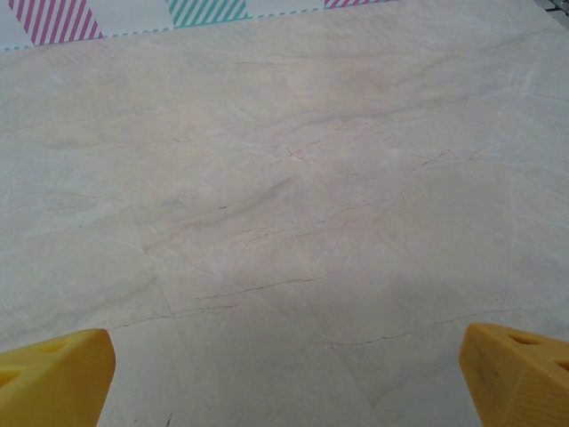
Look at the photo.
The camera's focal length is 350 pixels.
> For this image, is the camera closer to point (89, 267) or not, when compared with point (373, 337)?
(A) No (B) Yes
A
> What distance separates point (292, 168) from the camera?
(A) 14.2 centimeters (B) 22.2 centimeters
B
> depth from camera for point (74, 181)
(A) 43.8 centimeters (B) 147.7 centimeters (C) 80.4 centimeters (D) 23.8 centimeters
D
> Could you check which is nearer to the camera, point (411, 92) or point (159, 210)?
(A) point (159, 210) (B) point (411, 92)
A
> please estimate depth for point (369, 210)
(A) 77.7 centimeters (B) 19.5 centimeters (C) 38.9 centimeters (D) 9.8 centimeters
B
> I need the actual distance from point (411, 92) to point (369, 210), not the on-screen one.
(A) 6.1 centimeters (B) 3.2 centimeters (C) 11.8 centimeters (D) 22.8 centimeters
C
